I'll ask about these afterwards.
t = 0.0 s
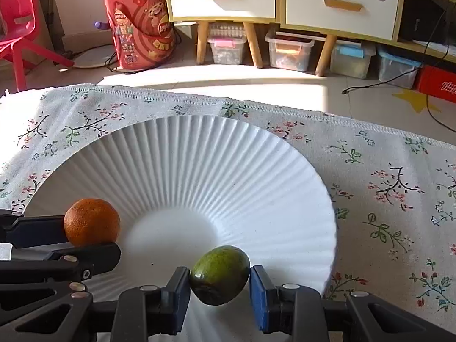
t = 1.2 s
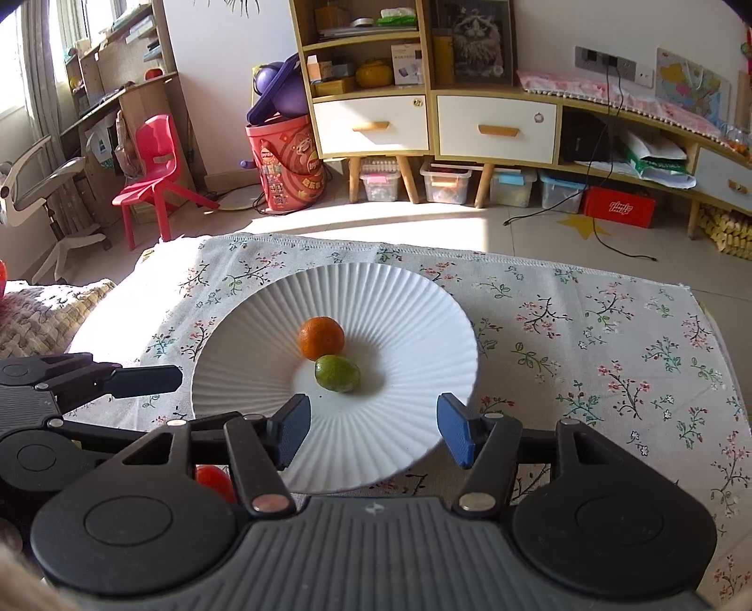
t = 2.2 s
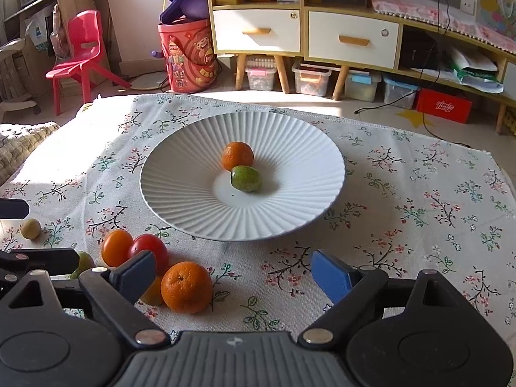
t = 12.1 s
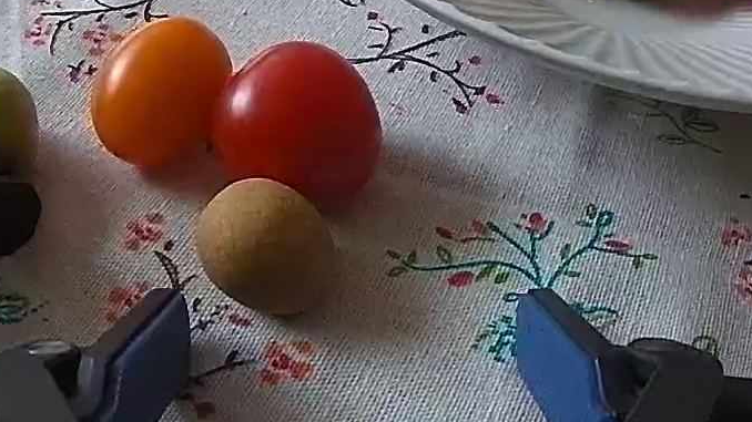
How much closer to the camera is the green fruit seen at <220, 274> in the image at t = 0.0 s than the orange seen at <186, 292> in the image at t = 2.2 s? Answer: 6cm
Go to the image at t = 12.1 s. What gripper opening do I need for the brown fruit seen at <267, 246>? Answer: 3cm
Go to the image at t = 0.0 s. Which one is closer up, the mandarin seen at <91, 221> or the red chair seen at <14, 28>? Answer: the mandarin
